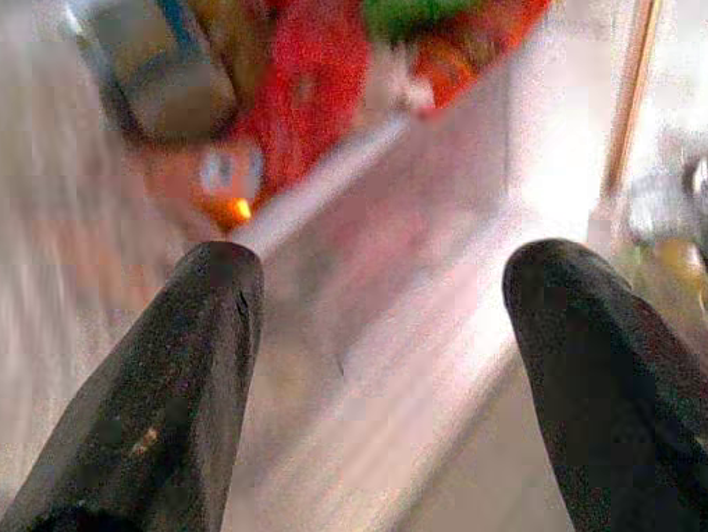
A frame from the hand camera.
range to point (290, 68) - 0.384 metres
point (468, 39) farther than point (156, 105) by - 0.099 metres
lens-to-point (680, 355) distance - 0.068 metres
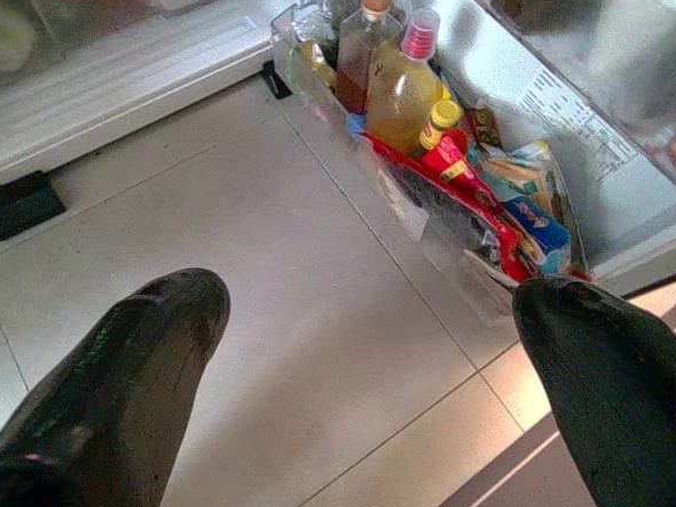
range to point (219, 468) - 0.662 metres
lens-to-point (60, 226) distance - 0.738 metres
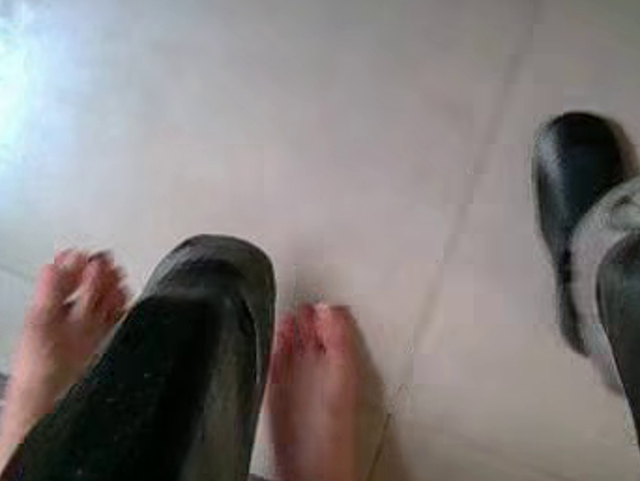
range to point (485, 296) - 0.640 metres
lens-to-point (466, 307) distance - 0.650 metres
